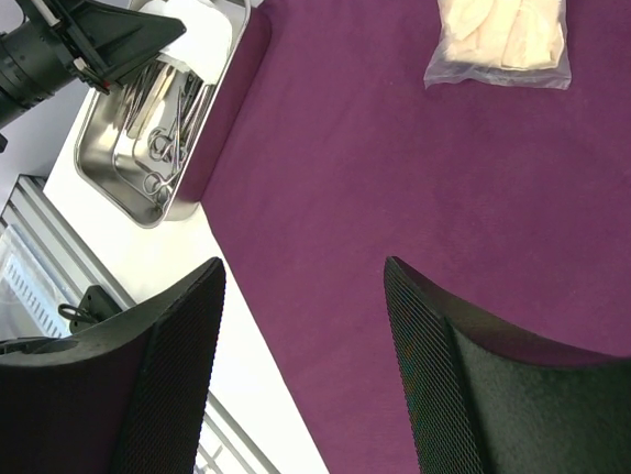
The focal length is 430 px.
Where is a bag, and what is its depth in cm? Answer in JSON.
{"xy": [501, 0], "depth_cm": 28.1}
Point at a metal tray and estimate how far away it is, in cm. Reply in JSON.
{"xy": [108, 163], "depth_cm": 47.8}
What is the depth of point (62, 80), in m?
0.367
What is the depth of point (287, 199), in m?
0.386
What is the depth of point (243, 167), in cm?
40.9
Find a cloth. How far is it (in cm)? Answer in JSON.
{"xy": [518, 194], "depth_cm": 29.9}
